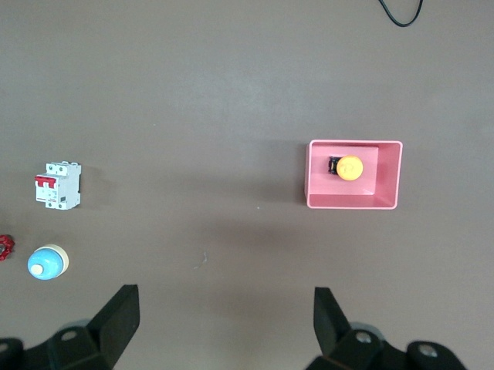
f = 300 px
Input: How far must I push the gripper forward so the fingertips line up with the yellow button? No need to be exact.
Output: 30 centimetres
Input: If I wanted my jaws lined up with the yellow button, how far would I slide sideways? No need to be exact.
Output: 17 centimetres right
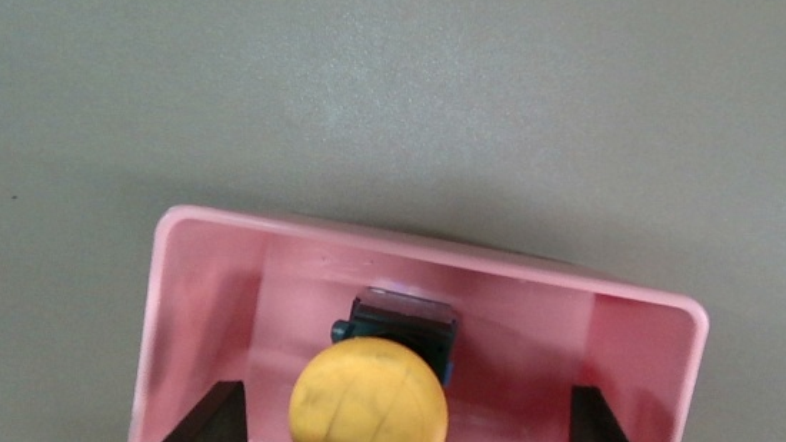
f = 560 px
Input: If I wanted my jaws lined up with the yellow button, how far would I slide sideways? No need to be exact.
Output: 1 centimetre left
